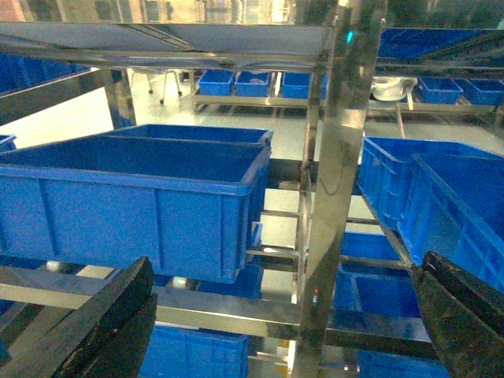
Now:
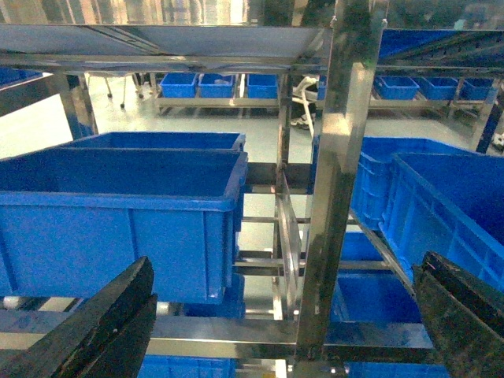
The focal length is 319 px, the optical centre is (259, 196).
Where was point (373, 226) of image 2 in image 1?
[392, 226]
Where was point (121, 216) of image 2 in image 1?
[148, 195]
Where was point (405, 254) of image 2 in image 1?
[418, 253]
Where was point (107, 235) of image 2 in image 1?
[135, 211]
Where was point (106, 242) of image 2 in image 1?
[134, 218]
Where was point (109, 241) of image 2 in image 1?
[136, 217]
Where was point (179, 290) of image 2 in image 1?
[197, 267]
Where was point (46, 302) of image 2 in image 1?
[83, 269]
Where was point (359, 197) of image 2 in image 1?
[380, 196]
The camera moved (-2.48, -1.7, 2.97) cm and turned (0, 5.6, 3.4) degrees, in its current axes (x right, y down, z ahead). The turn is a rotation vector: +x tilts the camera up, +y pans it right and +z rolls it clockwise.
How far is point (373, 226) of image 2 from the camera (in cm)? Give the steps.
In image 1: (392, 226)
Lens distortion: small
Corrected for the turn = (392, 226) rotated by (0, -5.6, -3.4) degrees = (358, 218)
Parallax in x = 358 − 373 = -15 px
Pixels from centre = 358 − 259 = 99 px
Depth = (focal length × move right − pixels from centre × move ahead) ÷ parallax = (319 × (-2.48) − 99 × 2.97) ÷ (-15) = (-791.12 − 294.03) ÷ (-15) = -1085.15 ÷ (-15) = 72.3 cm
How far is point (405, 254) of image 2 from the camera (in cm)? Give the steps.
In image 1: (418, 253)
Lens distortion: small
Corrected for the turn = (418, 253) rotated by (0, -5.6, -3.4) degrees = (384, 242)
Parallax in x = 384 − 405 = -21 px
Pixels from centre = 384 − 259 = 125 px
Depth = (focal length × move right − pixels from centre × move ahead) ÷ parallax = (319 × (-2.48) − 125 × 2.97) ÷ (-21) = (-791.12 − 371.25) ÷ (-21) = -1162.37 ÷ (-21) = 55.4 cm
